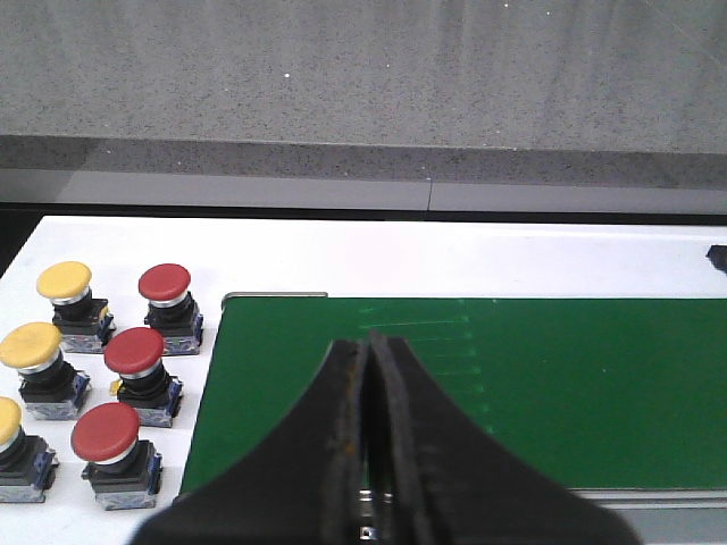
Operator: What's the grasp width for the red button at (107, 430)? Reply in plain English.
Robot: I'd put it at 3.7 centimetres.
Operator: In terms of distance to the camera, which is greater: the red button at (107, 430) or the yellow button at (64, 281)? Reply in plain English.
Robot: The yellow button, I'd say.
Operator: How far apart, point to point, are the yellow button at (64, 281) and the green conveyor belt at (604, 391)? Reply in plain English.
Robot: About 39.3 centimetres apart.
